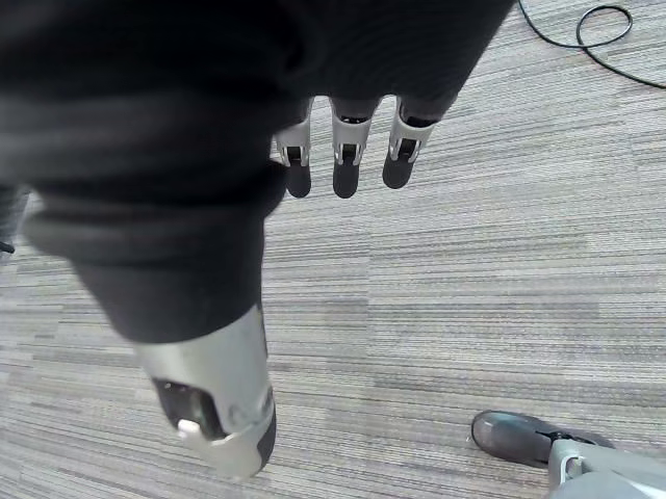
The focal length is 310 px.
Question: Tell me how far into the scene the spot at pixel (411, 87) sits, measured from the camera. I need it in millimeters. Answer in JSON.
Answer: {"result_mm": 69}

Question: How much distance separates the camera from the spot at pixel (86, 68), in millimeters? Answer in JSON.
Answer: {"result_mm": 37}

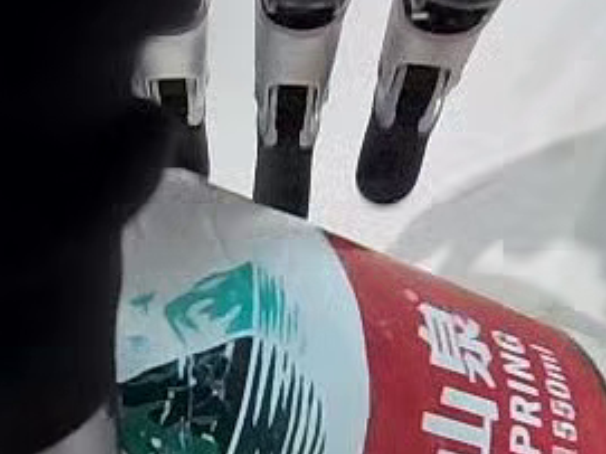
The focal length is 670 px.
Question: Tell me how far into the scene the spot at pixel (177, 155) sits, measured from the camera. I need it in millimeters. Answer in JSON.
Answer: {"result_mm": 142}

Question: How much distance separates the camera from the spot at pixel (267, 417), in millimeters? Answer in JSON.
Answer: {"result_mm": 77}

